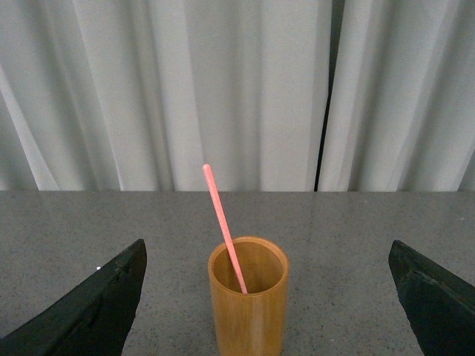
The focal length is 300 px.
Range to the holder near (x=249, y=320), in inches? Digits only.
11.0
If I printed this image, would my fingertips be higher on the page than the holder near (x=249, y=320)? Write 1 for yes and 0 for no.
1
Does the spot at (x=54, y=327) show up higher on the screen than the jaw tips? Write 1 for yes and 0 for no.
0
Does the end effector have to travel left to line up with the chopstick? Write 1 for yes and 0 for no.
1
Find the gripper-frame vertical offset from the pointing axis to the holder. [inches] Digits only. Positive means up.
-7.2
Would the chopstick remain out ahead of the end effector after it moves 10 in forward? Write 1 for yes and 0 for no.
0
